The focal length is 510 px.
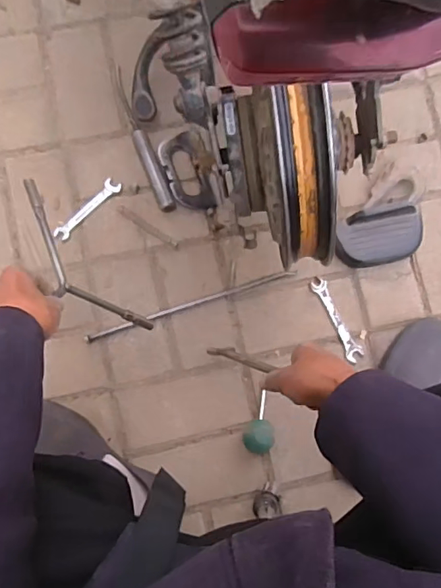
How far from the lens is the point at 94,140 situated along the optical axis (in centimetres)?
90.3

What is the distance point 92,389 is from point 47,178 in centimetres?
35.2

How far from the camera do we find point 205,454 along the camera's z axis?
0.759 meters

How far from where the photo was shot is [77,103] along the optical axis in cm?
92.2

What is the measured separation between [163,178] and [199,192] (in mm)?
60

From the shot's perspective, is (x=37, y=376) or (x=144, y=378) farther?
(x=144, y=378)

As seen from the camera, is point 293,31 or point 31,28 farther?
point 31,28

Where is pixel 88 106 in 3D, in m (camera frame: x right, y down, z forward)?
(-0.212, -0.299, 0.919)

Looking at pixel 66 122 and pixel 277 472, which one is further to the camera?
pixel 66 122

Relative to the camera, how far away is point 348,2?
0.193 metres

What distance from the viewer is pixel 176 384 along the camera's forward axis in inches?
31.15

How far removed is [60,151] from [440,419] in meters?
0.761

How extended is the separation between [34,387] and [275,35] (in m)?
0.321

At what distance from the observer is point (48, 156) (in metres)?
0.902

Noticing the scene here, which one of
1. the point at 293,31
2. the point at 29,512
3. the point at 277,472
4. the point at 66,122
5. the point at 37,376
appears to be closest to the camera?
the point at 293,31

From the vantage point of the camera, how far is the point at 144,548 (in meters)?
0.357

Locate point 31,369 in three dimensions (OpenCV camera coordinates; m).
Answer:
(-0.150, 0.063, 0.421)

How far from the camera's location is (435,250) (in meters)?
0.829

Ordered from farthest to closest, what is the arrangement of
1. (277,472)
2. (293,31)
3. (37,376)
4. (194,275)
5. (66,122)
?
(66,122)
(194,275)
(277,472)
(37,376)
(293,31)

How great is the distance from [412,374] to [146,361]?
40.7 centimetres

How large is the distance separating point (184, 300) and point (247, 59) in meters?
0.635

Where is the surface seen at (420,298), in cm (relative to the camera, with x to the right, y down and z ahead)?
(32.6, 0.8, 80.9)

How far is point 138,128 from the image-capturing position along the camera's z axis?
894 mm
